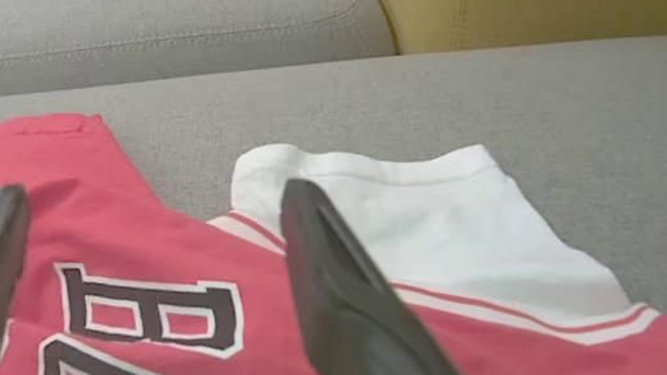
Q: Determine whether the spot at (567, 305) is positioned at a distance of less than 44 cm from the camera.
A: Yes.
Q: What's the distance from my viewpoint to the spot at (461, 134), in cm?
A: Approximately 35.1 cm.
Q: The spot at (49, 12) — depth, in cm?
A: Approximately 58.8 cm.
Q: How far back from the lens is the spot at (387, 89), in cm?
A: Approximately 39.6 cm.
